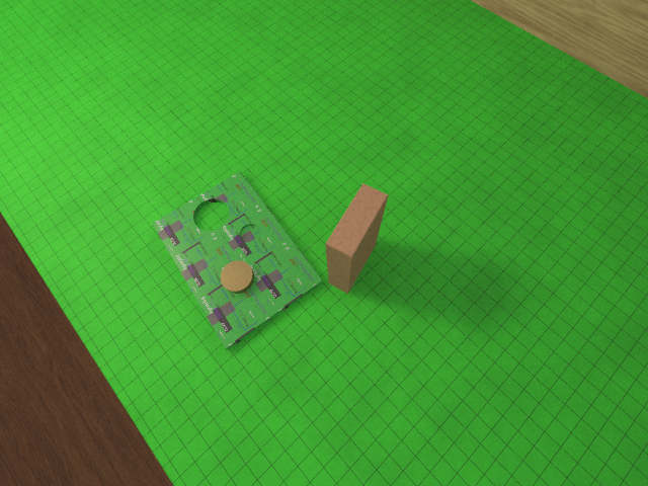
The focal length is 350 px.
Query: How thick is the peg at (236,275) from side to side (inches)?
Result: 1.4
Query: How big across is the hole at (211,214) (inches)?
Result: 1.7
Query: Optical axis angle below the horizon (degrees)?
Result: 67
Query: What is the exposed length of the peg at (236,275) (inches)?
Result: 0.4
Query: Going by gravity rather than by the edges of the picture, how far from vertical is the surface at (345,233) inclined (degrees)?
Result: 90
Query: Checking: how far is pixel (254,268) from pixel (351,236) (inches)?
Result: 6.0
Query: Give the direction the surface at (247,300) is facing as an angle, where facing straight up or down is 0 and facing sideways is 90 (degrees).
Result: 0
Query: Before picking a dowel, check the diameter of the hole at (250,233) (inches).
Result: 1.0
